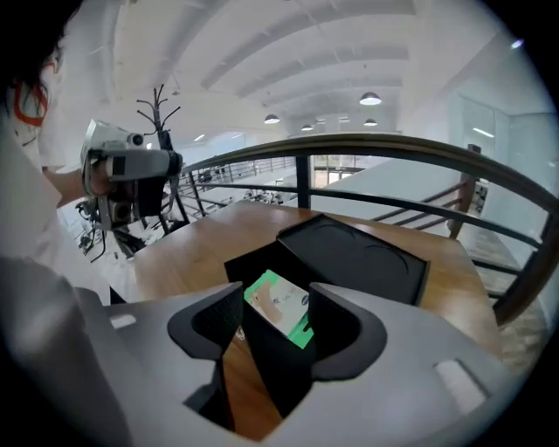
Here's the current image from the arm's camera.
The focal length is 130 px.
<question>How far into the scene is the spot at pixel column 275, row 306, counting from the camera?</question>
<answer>0.2 m</answer>
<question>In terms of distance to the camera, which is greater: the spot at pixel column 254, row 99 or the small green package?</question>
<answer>the spot at pixel column 254, row 99</answer>
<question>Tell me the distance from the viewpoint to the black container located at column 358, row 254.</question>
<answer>0.2 m</answer>
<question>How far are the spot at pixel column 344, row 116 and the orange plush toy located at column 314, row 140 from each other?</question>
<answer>no orange plush toy in view</answer>
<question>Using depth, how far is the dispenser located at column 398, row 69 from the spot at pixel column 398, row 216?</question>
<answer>not in view</answer>
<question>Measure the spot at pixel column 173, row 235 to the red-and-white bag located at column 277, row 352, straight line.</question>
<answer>red-and-white bag not found</answer>
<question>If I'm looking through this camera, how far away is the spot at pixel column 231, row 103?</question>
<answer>3.7 m</answer>
